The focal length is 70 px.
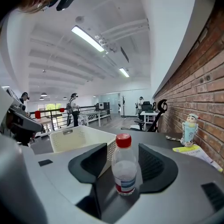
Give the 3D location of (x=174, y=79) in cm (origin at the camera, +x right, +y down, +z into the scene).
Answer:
(82.9, -44.8, 59.9)

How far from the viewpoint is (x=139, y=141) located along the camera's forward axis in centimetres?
45.8

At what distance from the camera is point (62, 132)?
400mm

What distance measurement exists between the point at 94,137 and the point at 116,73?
551.4cm

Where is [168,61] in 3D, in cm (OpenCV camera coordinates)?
(58.0, -55.1, 44.8)

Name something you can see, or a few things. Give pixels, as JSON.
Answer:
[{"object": "bottle", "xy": [124, 173]}, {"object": "small figurine", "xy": [190, 128]}]

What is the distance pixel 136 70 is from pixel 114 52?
2.508 m

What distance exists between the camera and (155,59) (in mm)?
1148

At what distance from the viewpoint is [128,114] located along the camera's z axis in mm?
5152

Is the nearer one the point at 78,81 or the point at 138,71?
the point at 138,71

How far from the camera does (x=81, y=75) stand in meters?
4.860

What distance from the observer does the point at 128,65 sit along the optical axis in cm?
314.1

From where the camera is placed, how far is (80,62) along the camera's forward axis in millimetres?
3320

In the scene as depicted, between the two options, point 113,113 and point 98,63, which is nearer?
point 98,63

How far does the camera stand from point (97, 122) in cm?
423.3

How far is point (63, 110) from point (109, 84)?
4.211 metres

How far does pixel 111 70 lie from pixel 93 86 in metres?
2.653
